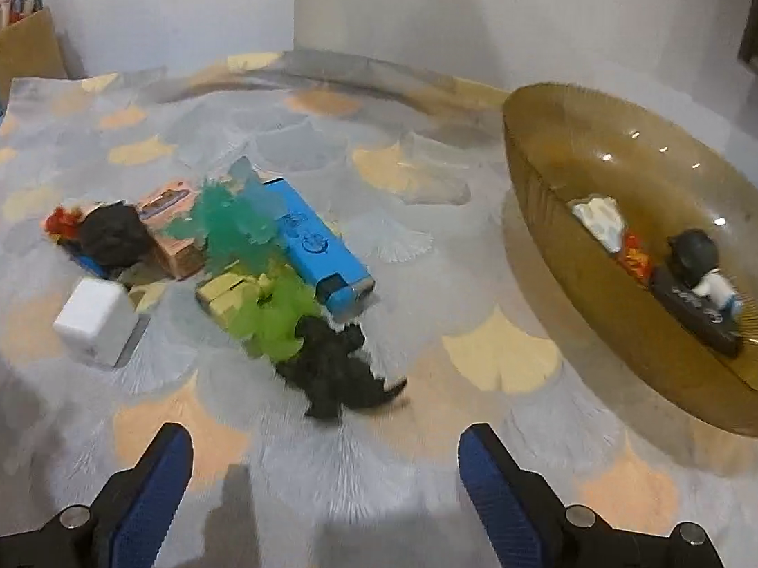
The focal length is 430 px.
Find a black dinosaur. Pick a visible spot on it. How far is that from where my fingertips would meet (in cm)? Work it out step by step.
Where the fingertips would meet: pixel (323, 432), depth ≈ 12.9 cm
Black dinosaur: pixel (341, 374), depth ≈ 16.1 cm
Ahead = object depth - fingertip depth = 16.1 - 12.9 = 3.2 cm
Right of the fingertips ≈ 0.7 cm
Down from the fingertips ≈ -1.4 cm
Straight-line distance = √(ahead² + right² + down²) = √(3.2² + 0.7² + (-1.4)²) = 3.6 cm
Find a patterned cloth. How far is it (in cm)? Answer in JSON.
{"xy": [496, 360], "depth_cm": 17.6}
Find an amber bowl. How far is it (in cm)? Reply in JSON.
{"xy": [662, 339], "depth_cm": 10.7}
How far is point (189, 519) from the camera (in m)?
0.134
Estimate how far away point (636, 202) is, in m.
0.237
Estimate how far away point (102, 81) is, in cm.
35.4
